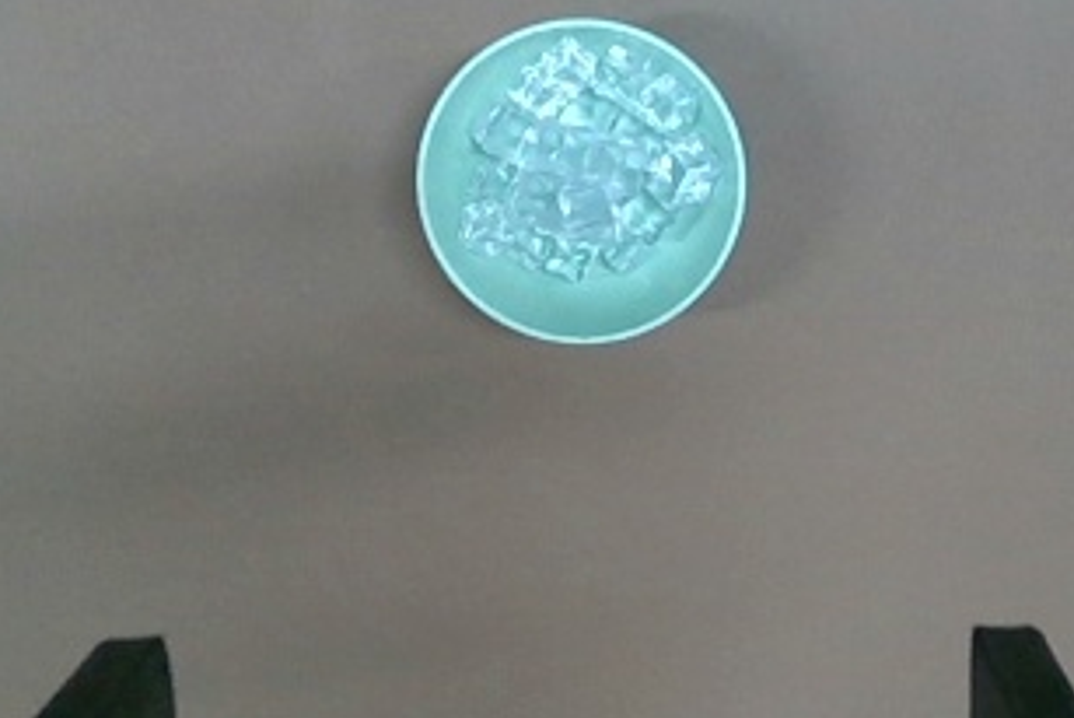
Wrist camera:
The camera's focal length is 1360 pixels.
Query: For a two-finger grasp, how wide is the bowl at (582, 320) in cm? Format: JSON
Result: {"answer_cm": 13.6}
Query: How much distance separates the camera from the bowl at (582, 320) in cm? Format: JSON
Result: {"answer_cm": 57.6}
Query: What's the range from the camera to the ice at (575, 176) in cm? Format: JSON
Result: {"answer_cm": 58.1}
